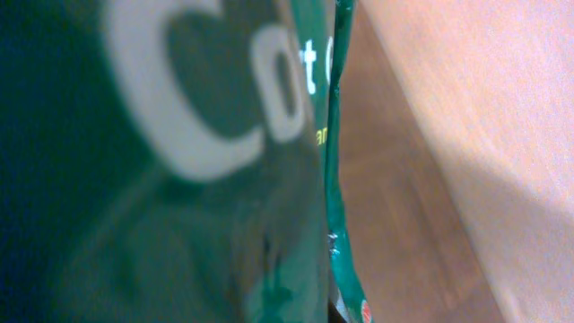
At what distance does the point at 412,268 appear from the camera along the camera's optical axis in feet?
0.660

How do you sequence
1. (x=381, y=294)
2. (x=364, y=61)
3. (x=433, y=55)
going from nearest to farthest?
(x=381, y=294), (x=433, y=55), (x=364, y=61)

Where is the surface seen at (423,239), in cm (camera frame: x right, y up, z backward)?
(10.2, -5.7, -21.1)

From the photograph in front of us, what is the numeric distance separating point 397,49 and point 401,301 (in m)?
0.188

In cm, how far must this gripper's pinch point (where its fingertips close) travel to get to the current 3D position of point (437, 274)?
16.4

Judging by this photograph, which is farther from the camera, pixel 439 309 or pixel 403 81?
pixel 403 81

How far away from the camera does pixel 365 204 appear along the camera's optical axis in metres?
0.202

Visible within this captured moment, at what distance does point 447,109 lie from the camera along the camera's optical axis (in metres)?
0.214

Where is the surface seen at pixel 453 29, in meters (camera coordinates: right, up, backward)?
(0.112, 0.087, -0.191)

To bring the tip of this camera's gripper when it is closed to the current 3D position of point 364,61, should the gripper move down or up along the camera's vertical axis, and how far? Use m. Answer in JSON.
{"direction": "up", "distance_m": 0.114}

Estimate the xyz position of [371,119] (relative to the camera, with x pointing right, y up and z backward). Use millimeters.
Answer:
(66, 31, -221)

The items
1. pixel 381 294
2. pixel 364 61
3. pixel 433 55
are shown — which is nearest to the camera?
pixel 381 294

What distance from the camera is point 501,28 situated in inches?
6.45

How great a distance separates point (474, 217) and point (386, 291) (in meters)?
0.093

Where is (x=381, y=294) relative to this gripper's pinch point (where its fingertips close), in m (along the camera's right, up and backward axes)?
(0.063, -0.052, -0.093)

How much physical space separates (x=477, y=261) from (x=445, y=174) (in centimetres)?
7.1

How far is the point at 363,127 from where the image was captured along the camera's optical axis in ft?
0.711

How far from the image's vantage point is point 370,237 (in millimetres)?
197

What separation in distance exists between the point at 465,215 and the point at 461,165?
0.138ft

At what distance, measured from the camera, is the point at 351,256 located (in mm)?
188

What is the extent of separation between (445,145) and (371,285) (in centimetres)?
12.0

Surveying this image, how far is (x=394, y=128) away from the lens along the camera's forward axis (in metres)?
0.226

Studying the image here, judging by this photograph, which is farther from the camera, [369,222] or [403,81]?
[403,81]

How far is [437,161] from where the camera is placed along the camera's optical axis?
0.233 meters

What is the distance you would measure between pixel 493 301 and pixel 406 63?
19.5 centimetres
